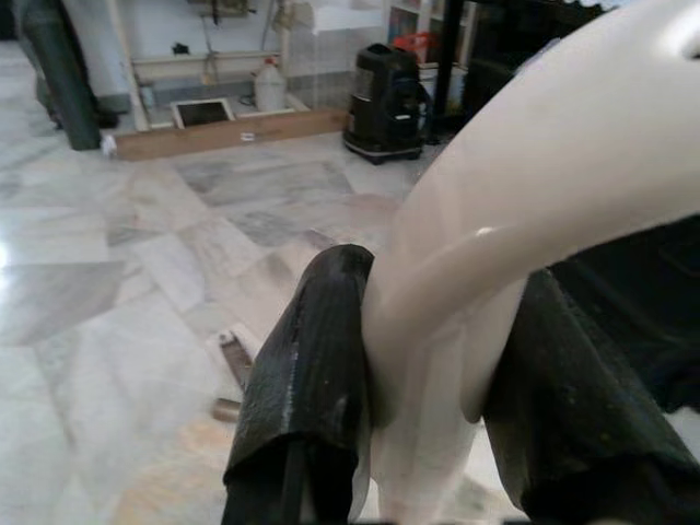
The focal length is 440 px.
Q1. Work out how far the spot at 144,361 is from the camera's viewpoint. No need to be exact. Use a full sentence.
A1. The camera is separated from the spot at 144,361 by 100 centimeters.

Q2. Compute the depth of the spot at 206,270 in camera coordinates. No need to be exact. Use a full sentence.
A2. From the lens, the spot at 206,270 is about 127 centimeters away.

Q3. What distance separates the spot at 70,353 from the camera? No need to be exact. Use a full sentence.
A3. The estimated depth of the spot at 70,353 from the camera is 101 centimeters.

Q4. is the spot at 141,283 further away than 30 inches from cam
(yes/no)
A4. yes

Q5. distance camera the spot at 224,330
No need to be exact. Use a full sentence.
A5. In this image, the depth of the spot at 224,330 is roughly 109 centimeters.

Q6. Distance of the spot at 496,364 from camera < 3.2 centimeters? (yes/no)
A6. no

